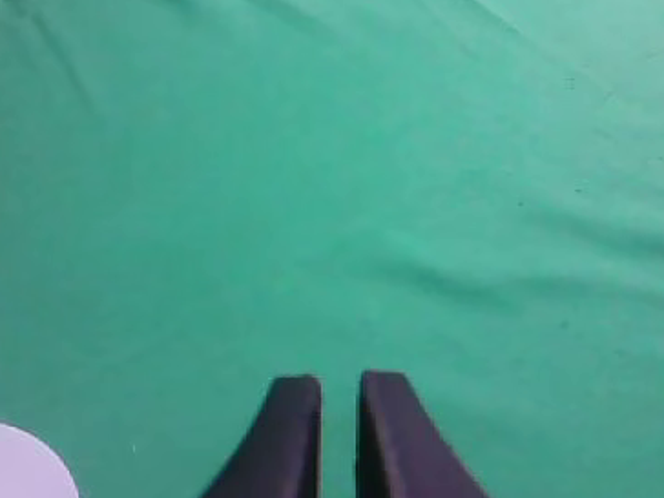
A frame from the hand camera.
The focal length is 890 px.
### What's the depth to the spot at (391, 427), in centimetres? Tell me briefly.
The camera sees the spot at (391, 427) at a depth of 10.2 cm.

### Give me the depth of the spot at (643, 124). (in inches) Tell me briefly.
The spot at (643, 124) is at a depth of 16.8 in.

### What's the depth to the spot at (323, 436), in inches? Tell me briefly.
The spot at (323, 436) appears at a camera distance of 13.9 in.

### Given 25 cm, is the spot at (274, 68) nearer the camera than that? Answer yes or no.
No

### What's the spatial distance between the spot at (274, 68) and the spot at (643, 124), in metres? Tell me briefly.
The spot at (274, 68) and the spot at (643, 124) are 0.206 m apart.

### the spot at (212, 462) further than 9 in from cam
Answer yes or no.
Yes

